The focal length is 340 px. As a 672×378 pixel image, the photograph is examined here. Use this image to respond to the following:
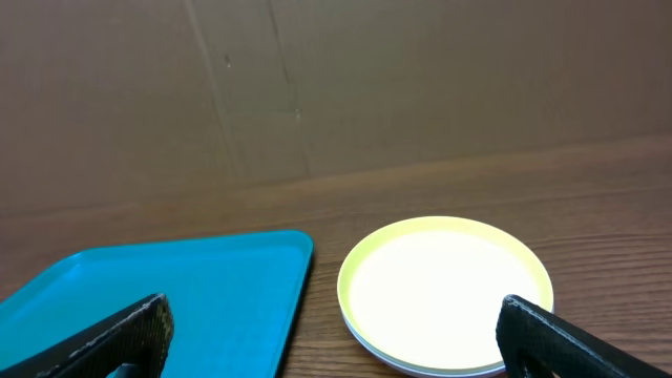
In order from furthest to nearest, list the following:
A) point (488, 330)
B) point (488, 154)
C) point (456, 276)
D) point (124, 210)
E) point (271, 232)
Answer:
point (124, 210) > point (488, 154) > point (271, 232) > point (456, 276) > point (488, 330)

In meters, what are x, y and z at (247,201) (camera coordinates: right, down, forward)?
(-0.153, 0.024, 0.611)

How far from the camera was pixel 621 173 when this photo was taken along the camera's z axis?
0.441 m

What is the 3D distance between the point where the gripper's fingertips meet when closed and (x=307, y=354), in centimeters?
23.5

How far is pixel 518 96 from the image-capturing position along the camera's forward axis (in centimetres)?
53.4

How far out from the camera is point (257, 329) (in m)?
0.336

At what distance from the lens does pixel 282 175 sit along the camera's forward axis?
657 mm

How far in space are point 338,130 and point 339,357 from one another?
1.303 feet

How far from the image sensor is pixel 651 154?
1.533 ft

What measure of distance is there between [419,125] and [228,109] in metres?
0.339

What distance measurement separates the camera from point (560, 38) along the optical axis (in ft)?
1.611

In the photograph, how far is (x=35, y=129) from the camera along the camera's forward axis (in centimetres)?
69.2

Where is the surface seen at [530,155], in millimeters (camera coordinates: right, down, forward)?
(315, -50, 539)

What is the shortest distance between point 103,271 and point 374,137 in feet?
1.537

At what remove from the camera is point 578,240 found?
1.151 feet

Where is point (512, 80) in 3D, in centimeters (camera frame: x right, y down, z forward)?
(27.9, -16.7, 52.5)

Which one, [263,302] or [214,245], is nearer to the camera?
[263,302]

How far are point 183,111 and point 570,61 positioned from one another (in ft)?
2.118

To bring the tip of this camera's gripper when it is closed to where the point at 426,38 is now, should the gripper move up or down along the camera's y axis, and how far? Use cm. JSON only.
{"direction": "up", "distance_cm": 26.3}

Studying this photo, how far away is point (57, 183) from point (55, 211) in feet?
0.271

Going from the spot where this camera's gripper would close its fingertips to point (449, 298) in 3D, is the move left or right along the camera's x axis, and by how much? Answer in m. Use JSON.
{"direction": "right", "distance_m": 0.109}

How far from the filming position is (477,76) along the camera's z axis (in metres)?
0.531

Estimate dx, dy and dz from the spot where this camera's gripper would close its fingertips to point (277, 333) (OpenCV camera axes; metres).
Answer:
(-0.053, 0.106, 0.233)

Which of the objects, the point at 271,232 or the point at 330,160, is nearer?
the point at 271,232

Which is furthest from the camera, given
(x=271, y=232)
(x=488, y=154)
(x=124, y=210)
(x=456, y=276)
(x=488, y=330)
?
(x=124, y=210)

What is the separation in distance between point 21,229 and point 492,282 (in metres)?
0.916

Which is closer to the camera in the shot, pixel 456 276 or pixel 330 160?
pixel 456 276
